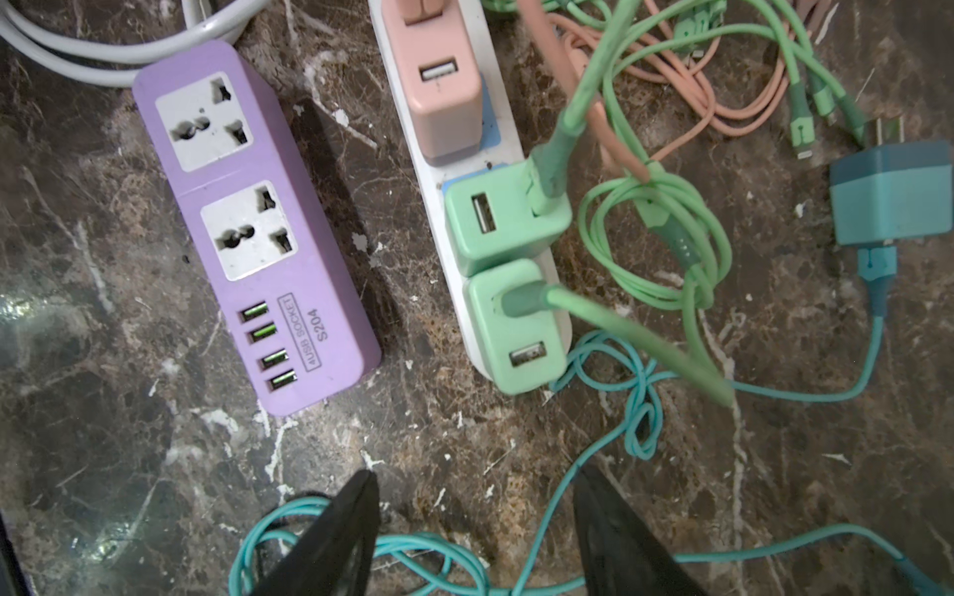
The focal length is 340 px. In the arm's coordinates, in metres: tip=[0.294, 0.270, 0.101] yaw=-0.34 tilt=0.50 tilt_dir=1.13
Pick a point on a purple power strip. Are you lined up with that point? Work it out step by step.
Purple power strip: at (296, 319)
Spot straight below the gripper: (463, 398)
Offset right in the picture ~ -0.075 m
Offset up in the picture ~ 0.042 m
Picture right, in the arm's axes = (cos(yaw), sin(yaw)) = (cos(-0.34), sin(-0.34)) = (0.943, -0.333)
Picture up, in the arm's axes = (-sin(yaw), cos(yaw)) = (0.333, 0.943)
Move = offset right * picture right + offset up * picture up = -0.075 * (0.943, -0.333) + 0.042 * (0.333, 0.943) = (-0.057, 0.065) m
Goal = tip + move = (0.294, 0.270) + (-0.057, 0.065) = (0.237, 0.335) m
Length of the move = sqrt((-0.057)**2 + 0.065**2) = 0.086 m
Lined up (within 0.02 m)? 0.086 >= 0.02, so no
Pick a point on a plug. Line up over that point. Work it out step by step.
Plug: at (435, 60)
Spot straight below the gripper: (463, 398)
Offset right in the picture ~ -0.011 m
Offset up in the picture ~ 0.121 m
Picture right, in the arm's axes = (cos(yaw), sin(yaw)) = (cos(-0.34), sin(-0.34)) = (0.943, -0.333)
Picture up, in the arm's axes = (-sin(yaw), cos(yaw)) = (0.333, 0.943)
Move = offset right * picture right + offset up * picture up = -0.011 * (0.943, -0.333) + 0.121 * (0.333, 0.943) = (0.030, 0.118) m
Goal = tip + move = (0.294, 0.270) + (0.030, 0.118) = (0.324, 0.388) m
Length of the move = sqrt(0.030**2 + 0.118**2) = 0.122 m
Lined up to begin with (within 0.02 m)? 0.122 >= 0.02, so no
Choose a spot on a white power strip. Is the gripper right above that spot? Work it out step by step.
White power strip: at (498, 152)
Spot straight below the gripper: (463, 398)
Offset right in the picture ~ 0.016 m
Offset up in the picture ~ 0.114 m
Picture right, in the arm's axes = (cos(yaw), sin(yaw)) = (cos(-0.34), sin(-0.34)) = (0.943, -0.333)
Picture up, in the arm's axes = (-sin(yaw), cos(yaw)) = (0.333, 0.943)
Move = offset right * picture right + offset up * picture up = 0.016 * (0.943, -0.333) + 0.114 * (0.333, 0.943) = (0.053, 0.102) m
Goal = tip + move = (0.294, 0.270) + (0.053, 0.102) = (0.347, 0.372) m
Length of the move = sqrt(0.053**2 + 0.102**2) = 0.115 m
Lined up (within 0.02 m)? 0.115 >= 0.02, so no
